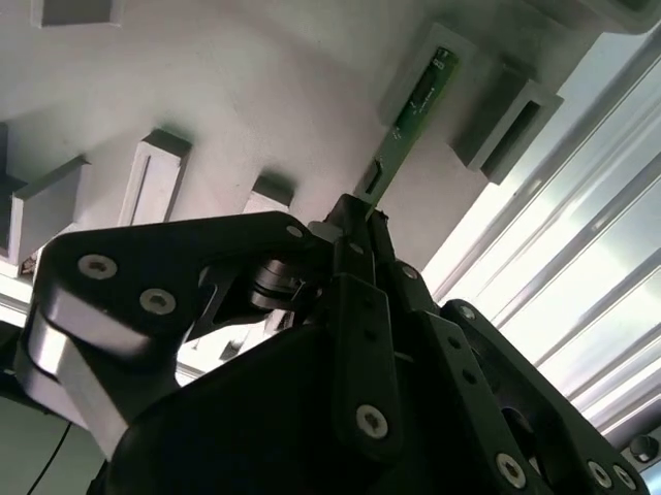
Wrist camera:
Which is closer to where the photo was taken from, the spot at 580,135 or the spot at 653,375? Reply in plain English.
Answer:
Looking at the spot at 580,135 and the spot at 653,375, the camera sits closer to the spot at 580,135.
Work out how far the spot at 248,303 is from the camera's viewpoint. Reply in plain English.
Answer:
The estimated depth of the spot at 248,303 from the camera is 4.2 inches.
Depth to the spot at 84,150, please. Reply in plain English.
Answer:
The camera sees the spot at 84,150 at a depth of 6.8 inches.
Estimate depth: the spot at 610,89. Reply in plain English.
Answer:
The spot at 610,89 sits 6.4 inches from the camera.
Compute the norm of the vector from the spot at 610,89 to the spot at 248,303. Reply in plain English.
Answer:
The actual distance between the spot at 610,89 and the spot at 248,303 is close to 6.4 inches.
What's the camera's distance to the spot at 245,136? Reply in plain English.
Answer:
In camera coordinates, the spot at 245,136 has a depth of 6.6 inches.
Need depth of the spot at 408,420 from the camera. Reply in plain English.
Answer:
The spot at 408,420 is at a depth of 3.0 inches.
